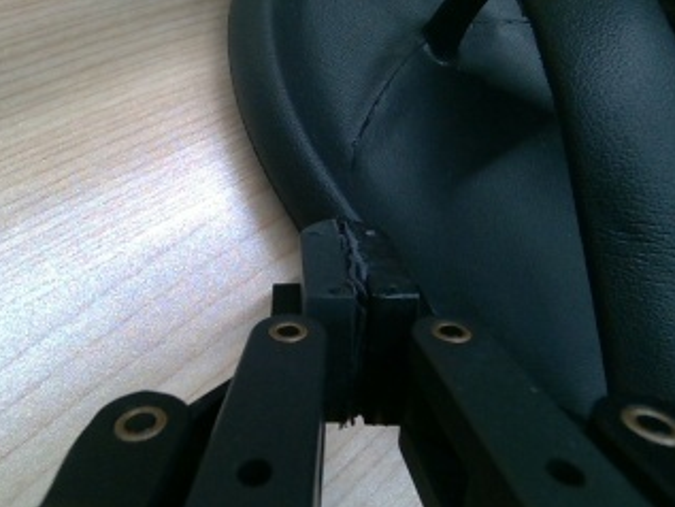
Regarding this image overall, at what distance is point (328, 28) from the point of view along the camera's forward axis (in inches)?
4.99

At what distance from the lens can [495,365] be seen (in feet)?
0.223

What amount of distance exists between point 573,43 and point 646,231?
0.041 m

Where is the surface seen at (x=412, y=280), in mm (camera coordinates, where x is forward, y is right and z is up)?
(81, 12, -5)

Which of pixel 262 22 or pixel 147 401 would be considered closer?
pixel 147 401

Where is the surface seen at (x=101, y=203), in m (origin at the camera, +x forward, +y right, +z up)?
(0.109, -0.058, 0.012)

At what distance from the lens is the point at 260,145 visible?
11.9 cm

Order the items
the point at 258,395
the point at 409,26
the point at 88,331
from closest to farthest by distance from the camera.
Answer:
1. the point at 258,395
2. the point at 88,331
3. the point at 409,26

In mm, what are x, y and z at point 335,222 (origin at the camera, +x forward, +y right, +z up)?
(96, -1, 6)

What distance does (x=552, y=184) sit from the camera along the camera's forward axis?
14.4 cm

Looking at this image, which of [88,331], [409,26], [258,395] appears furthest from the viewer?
[409,26]

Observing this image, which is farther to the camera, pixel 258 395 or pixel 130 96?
pixel 130 96

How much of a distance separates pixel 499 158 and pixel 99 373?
121mm

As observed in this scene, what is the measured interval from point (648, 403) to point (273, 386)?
4.9 cm

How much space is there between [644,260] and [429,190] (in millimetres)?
44

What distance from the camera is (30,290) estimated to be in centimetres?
9.8

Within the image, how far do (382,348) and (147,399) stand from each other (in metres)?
0.039

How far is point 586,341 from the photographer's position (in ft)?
0.401

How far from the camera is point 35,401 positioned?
0.093m

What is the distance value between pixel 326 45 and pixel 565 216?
85 millimetres

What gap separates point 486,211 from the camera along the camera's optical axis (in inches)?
5.22

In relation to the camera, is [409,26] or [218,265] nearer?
[218,265]

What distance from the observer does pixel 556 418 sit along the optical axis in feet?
0.193
